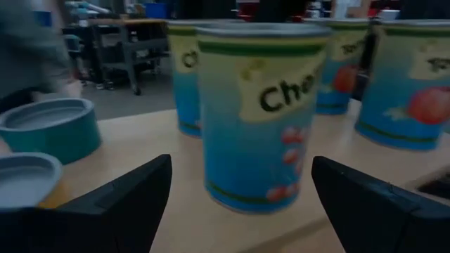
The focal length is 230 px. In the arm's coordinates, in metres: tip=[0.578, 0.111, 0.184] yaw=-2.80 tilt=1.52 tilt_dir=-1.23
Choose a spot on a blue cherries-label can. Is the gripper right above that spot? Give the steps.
Blue cherries-label can: pixel (264, 115)
Spot straight below the gripper: (247, 168)
Offset right in the picture ≈ 0.006 m
Offset up in the picture ≈ 0.001 m
Picture right, in the arm's axes = (cos(yaw), sin(yaw)) = (cos(-2.80), sin(-2.80)) = (-0.942, -0.335)
Picture up, in the arm's axes = (-sin(yaw), cos(yaw)) = (0.335, -0.942)
Move = offset right × picture right + offset up × picture up = 0.006 × (-0.942, -0.335) + 0.001 × (0.335, -0.942) = (-0.005, -0.003) m
Target = tip + move = (0.578, 0.111) + (-0.005, -0.003) = (0.573, 0.108) m
Distance to move = √((-0.005)² + (-0.003)²) = 0.006 m
Lined up (within 0.02 m)? 0.006 < 0.02, so yes
